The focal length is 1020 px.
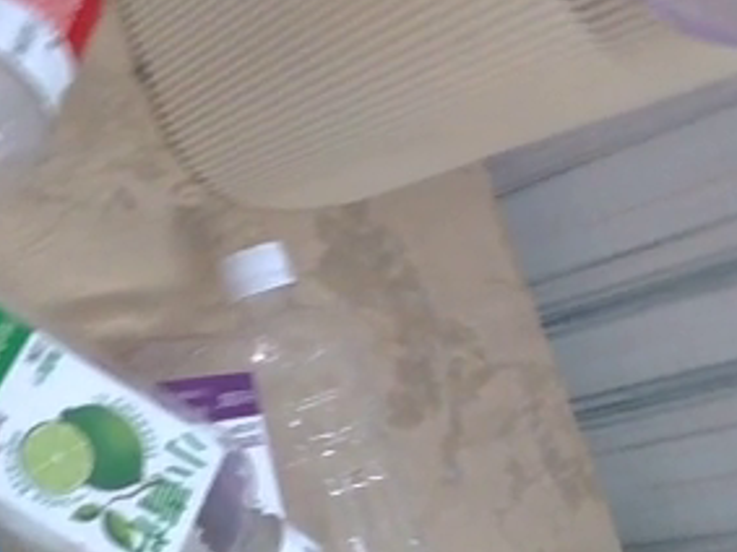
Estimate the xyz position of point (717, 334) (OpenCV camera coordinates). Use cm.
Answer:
(24.2, 4.1, 75.4)

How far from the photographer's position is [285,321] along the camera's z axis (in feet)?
1.430

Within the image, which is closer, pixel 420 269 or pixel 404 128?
pixel 404 128

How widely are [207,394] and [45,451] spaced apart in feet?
0.302

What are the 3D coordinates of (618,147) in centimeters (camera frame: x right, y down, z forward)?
(18.0, -9.5, 77.2)

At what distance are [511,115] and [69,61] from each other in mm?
192

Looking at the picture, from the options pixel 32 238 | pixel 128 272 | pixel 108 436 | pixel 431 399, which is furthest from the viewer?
pixel 431 399

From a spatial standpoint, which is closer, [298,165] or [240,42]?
[240,42]

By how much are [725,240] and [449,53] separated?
40.7 cm

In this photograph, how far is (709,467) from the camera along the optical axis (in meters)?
0.770

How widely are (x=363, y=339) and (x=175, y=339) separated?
7.32 inches

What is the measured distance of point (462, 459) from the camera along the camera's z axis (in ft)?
1.984

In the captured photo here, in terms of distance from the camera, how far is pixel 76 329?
1.316ft

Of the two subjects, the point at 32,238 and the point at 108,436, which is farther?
the point at 32,238

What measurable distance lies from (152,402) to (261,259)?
12.4 centimetres

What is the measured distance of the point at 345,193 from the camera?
534 mm

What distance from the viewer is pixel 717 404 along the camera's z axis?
761mm

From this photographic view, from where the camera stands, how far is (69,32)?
35.7cm

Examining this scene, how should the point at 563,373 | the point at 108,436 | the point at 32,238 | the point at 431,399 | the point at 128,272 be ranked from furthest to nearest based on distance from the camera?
1. the point at 563,373
2. the point at 431,399
3. the point at 128,272
4. the point at 32,238
5. the point at 108,436

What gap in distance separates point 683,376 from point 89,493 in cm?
55.7

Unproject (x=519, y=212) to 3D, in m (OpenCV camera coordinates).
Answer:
(0.115, -0.050, 0.818)

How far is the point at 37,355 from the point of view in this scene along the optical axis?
0.315 meters

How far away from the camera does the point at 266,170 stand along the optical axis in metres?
0.483
